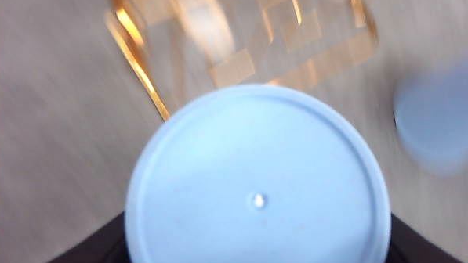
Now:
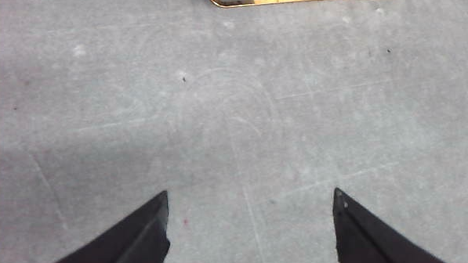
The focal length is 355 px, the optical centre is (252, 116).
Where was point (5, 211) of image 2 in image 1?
out of view
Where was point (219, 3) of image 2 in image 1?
hidden
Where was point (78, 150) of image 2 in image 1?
out of view
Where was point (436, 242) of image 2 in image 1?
out of view
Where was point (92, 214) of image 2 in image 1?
out of view
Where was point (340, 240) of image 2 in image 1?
on the gripper
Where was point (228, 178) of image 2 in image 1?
out of view
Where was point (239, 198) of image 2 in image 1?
out of view
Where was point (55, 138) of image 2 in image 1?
out of view
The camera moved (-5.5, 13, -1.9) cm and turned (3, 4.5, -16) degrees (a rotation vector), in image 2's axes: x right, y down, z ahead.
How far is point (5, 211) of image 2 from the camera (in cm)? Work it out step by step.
Same point in image 1: out of view, so can't triangulate
Depth by eye ≈ 22.7 cm
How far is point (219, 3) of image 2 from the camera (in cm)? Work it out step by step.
Same point in image 1: hidden, so can't triangulate
Depth by eye ≈ 32.6 cm
